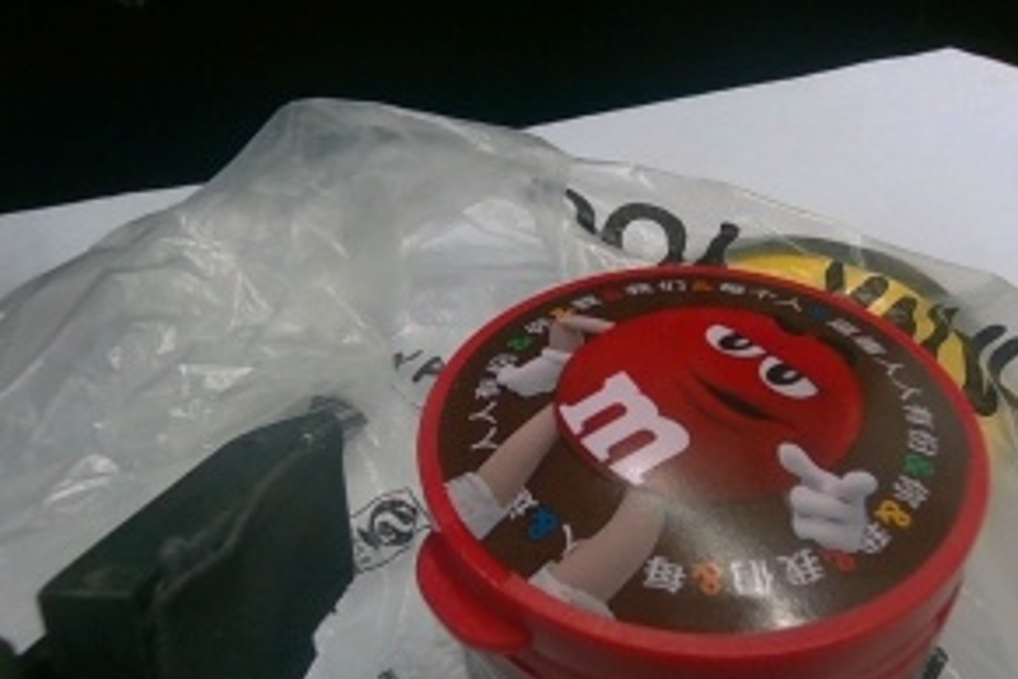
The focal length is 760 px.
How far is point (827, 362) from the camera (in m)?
0.09
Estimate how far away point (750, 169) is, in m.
0.32
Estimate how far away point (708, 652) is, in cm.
6.6
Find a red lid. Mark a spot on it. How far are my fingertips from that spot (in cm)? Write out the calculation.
Where the fingertips would meet: at (688, 442), depth ≈ 11.2 cm
Red lid: at (704, 453), depth ≈ 7.9 cm
Forward = object depth - fingertip depth = 7.9 - 11.2 = -3.3 cm
Right of the fingertips ≈ -0.1 cm
Down from the fingertips ≈ -0.1 cm
Distance = √(forward² + right² + down²) = √((-3.3)² + (-0.1)² + (-0.1)²) = 3.3 cm
